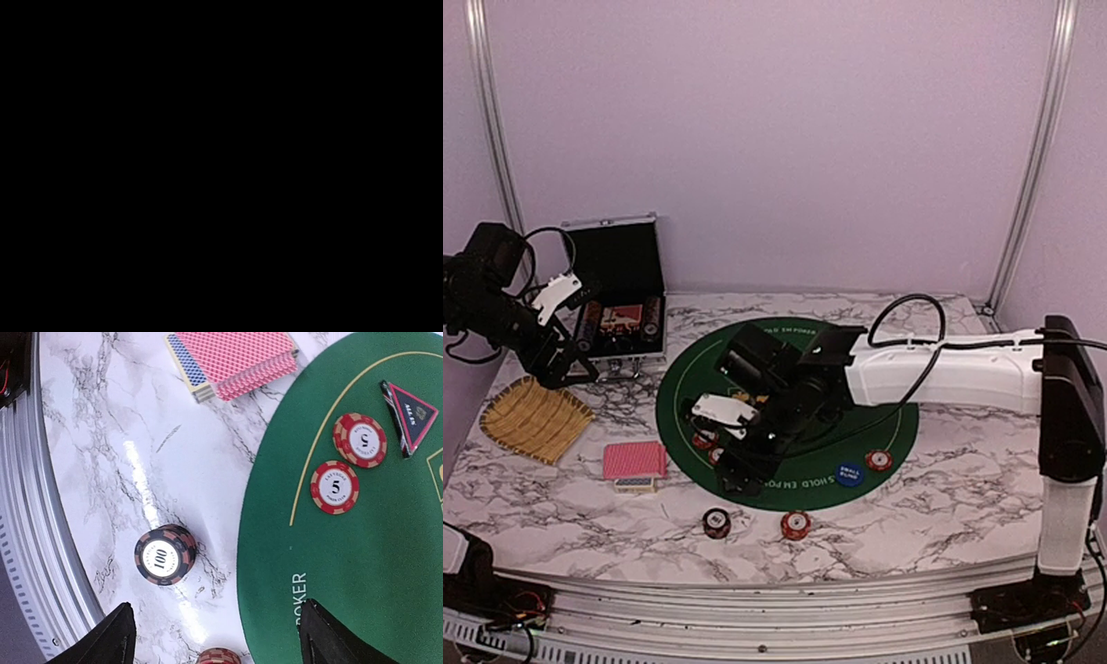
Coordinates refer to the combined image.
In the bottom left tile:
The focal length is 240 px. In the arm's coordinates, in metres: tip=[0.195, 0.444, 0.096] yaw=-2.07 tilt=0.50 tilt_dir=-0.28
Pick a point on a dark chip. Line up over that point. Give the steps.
Dark chip: at (165, 554)
Where the gripper would land: (230, 567)
Error right in the picture ≈ -0.042 m
Error up in the picture ≈ 0.015 m
Picture right, in the arm's axes = (cos(yaw), sin(yaw)) = (cos(-2.07), sin(-2.07)) = (-0.479, -0.878)
Picture up, in the arm's axes = (-sin(yaw), cos(yaw)) = (0.878, -0.479)
Move = error right * picture right + error up * picture up = -0.042 * (-0.479, -0.878) + 0.015 * (0.878, -0.479) = (0.033, 0.030) m
Target = tip + move = (0.195, 0.444) + (0.033, 0.030) = (0.228, 0.474) m
Distance to move = sqrt(0.033^2 + 0.030^2) = 0.045 m
Lined up already (within 0.02 m)? 0.045 >= 0.02, so no
